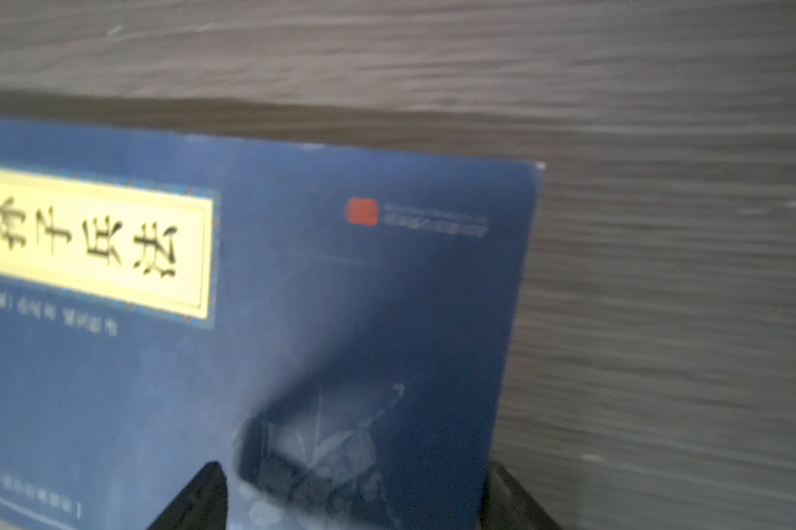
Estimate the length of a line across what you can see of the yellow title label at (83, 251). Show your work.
Real size ~ 3.1 cm
Endpoints: (78, 291), (94, 183)
Size in pixels = sqrt((94 - 78)**2 + (291 - 183)**2) = 109 px
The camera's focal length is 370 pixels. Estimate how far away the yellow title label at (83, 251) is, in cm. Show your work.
Distance = focal length * real size / size in pixels = 370 * 3.1 / 109 = 10.5 cm
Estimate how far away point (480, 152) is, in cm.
9.2
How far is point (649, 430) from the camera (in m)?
0.084
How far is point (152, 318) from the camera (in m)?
0.106
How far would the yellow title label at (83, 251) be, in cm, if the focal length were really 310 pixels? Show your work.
Distance = focal length * real size / size in pixels = 310 * 3.1 / 109 = 8.8 cm
